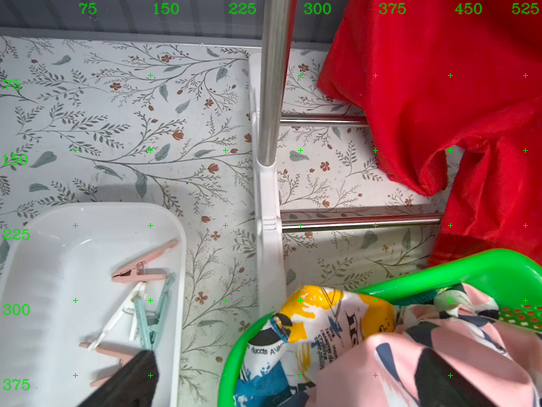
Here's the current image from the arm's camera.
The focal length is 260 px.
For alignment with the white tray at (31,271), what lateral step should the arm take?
Left 258 millimeters.
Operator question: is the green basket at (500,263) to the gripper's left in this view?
No.
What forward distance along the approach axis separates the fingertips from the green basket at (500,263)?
173 millimeters.
